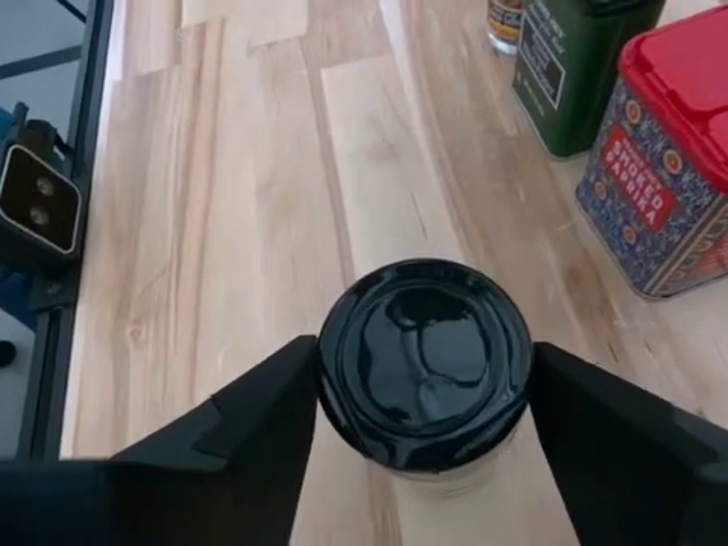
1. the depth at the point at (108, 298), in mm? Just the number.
246
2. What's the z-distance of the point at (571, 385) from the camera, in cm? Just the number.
8.4
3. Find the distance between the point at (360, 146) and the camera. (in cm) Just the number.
26.0
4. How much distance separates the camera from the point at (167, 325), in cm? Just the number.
23.3
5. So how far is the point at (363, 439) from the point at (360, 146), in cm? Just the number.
19.5
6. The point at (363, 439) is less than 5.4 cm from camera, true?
No.
